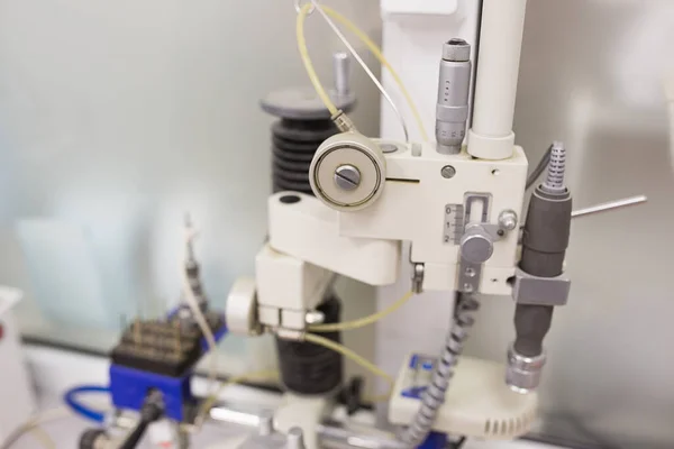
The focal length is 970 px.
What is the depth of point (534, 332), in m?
0.587
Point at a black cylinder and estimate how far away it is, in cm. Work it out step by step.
Pixel: (312, 358)
Edge pixels: (298, 393), (336, 296)
Apparent size = √((336 - 298)² + (393 - 296)²) = 104 px
True size ≈ 7.4 cm
Depth = focal length × true size / apparent size = 970 × 7.4 / 104 = 69.0 cm
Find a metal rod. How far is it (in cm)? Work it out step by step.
Pixel: (610, 205)
Edge pixels: (571, 214), (647, 198)
Apparent size = √((647 - 571)² + (214 - 198)²) = 78 px
True size ≈ 4.5 cm
Depth = focal length × true size / apparent size = 970 × 4.5 / 78 = 56.0 cm
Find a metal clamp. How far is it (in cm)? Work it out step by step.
Pixel: (540, 289)
Edge pixels: (512, 286), (568, 291)
Apparent size = √((568 - 512)² + (291 - 286)²) = 56 px
True size ≈ 3.3 cm
Depth = focal length × true size / apparent size = 970 × 3.3 / 56 = 57.2 cm
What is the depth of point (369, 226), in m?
0.574
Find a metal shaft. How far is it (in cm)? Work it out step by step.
Pixel: (453, 95)
Edge pixels: (448, 153), (457, 39)
Apparent size = √((457 - 448)² + (153 - 39)²) = 114 px
True size ≈ 6.3 cm
Depth = focal length × true size / apparent size = 970 × 6.3 / 114 = 53.6 cm
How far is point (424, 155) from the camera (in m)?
0.556
